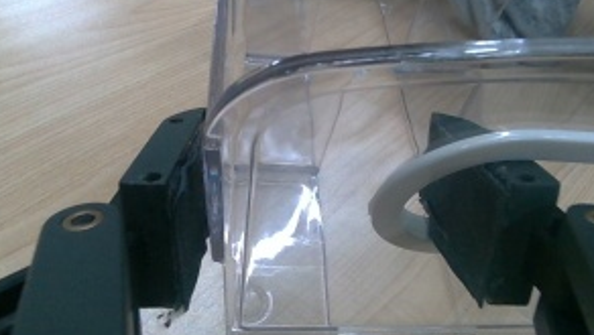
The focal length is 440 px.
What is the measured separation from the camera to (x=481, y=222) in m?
0.084

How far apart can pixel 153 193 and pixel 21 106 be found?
19.0 cm

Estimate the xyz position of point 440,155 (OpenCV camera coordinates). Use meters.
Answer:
(0.028, -0.002, 0.086)

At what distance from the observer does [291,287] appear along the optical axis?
19.0 cm

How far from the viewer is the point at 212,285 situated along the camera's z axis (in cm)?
18.4

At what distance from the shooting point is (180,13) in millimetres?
279

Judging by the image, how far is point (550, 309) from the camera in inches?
2.95

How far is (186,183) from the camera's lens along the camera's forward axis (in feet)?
0.276

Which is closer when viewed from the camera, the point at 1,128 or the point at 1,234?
the point at 1,234

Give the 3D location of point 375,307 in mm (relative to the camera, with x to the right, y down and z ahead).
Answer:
(33, 59, 189)

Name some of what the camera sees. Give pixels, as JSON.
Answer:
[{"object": "clear acrylic organizer", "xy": [430, 110]}]

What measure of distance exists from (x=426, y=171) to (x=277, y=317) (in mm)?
117

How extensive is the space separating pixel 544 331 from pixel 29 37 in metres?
0.283

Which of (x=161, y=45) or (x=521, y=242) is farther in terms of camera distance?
(x=161, y=45)

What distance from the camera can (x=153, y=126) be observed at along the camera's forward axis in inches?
8.87

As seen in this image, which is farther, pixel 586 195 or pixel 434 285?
pixel 586 195

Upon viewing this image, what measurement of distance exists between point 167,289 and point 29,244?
0.133 m

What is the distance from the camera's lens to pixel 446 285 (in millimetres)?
198
